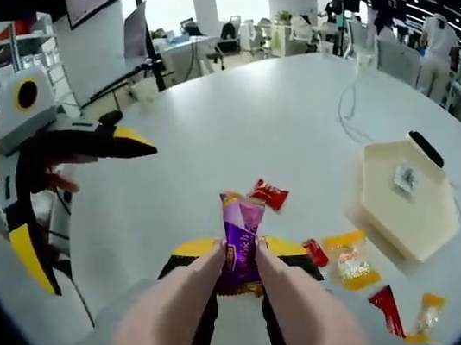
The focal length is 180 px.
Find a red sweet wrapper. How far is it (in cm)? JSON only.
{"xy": [273, 196], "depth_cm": 22.3}
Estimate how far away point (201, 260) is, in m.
0.075
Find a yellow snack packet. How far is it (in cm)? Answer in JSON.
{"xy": [351, 269], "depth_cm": 12.9}
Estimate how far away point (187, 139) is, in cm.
34.0
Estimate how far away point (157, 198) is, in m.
0.242
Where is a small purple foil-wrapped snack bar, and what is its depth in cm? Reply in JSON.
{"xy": [242, 211], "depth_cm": 12.8}
